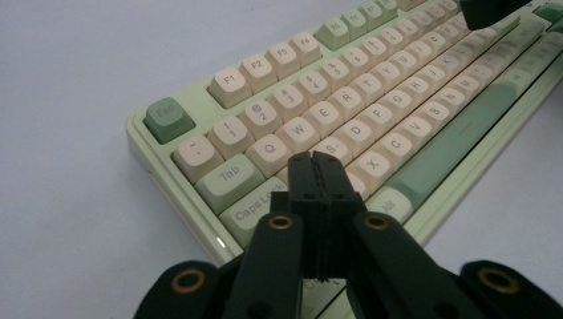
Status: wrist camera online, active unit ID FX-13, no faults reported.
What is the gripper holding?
Nothing that can be seen
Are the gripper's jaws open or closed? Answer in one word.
Closed
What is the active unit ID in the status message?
The active unit ID is FX-13.
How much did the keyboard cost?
Can't tell from the photo
I need the actual distance from the keyboard @ x=344, y=113 to point x=77, y=52, not the on-screen one. (in meters) No need to be exact. Reply in plain English.
Straight line: 0.21 metres.
Is the keyboard @ x=344, y=113 out past 0.1 metres from the camera? True or false?
true
